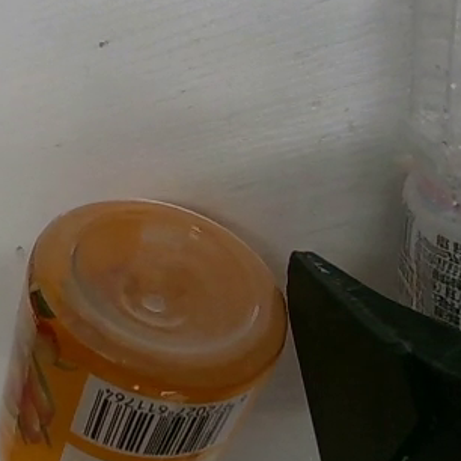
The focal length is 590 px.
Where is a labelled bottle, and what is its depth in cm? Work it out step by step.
Location: (149, 333)
Edges: (11, 361), (249, 407)
Apparent size = sqrt((249 - 11)^2 + (407 - 361)^2) = 242 px
Actual size: about 5.7 cm
Depth = focal length * actual size / apparent size = 590 * 5.7 / 242 = 13.9 cm
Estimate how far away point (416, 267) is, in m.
0.13
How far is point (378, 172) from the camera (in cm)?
17.0
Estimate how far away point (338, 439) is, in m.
0.11
